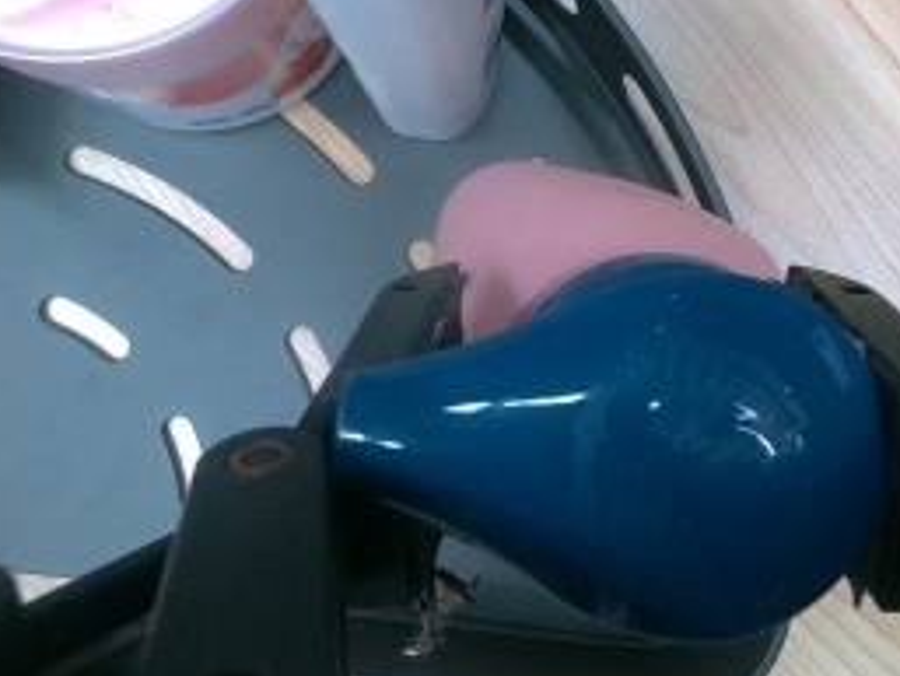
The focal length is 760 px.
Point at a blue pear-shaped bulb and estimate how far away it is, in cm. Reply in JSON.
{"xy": [642, 443], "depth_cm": 7.3}
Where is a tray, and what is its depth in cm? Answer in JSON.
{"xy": [47, 492], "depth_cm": 20.2}
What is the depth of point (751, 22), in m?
0.220
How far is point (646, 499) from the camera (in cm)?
7.3
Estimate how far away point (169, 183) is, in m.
0.206
